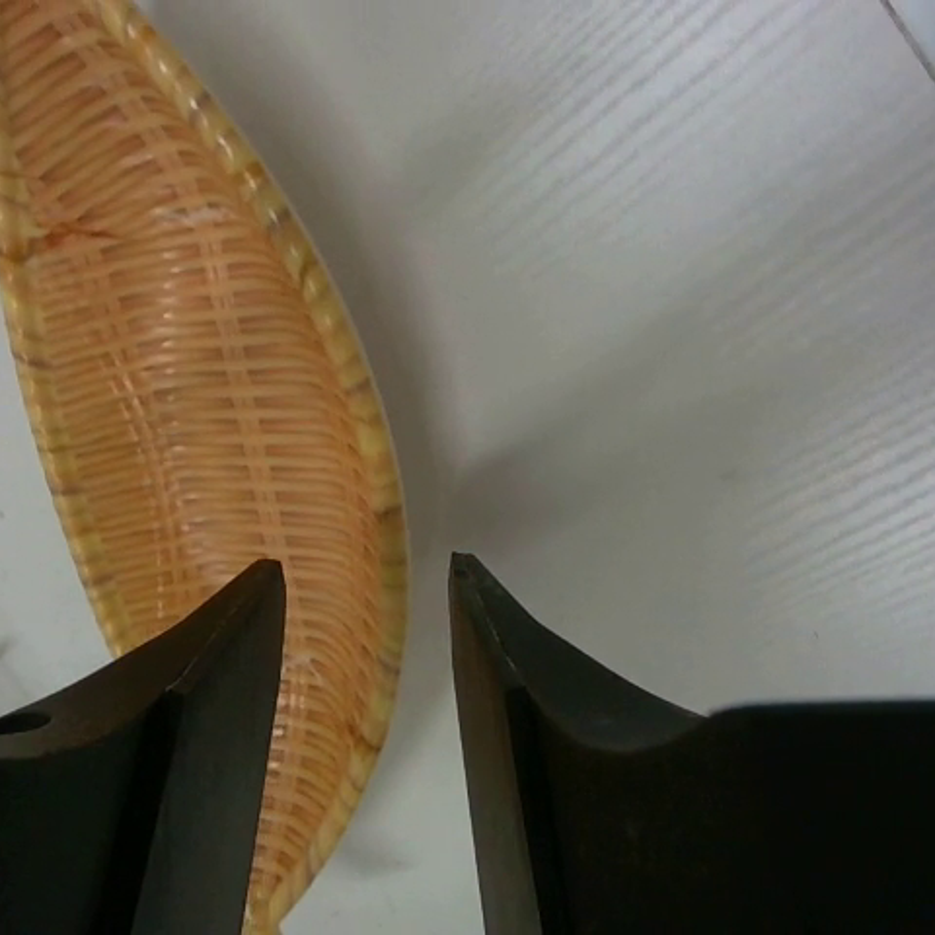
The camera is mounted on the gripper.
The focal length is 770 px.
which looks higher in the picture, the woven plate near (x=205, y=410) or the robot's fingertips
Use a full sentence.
The woven plate near (x=205, y=410) is higher in the picture.
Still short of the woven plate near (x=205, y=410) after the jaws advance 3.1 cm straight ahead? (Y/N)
Y
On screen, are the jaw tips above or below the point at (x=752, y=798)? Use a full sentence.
In the shot, the jaw tips are above the point at (x=752, y=798).
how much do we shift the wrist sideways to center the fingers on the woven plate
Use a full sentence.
Centering the tool tip on the woven plate calls for a sideways translation of 4.5 cm to the left.
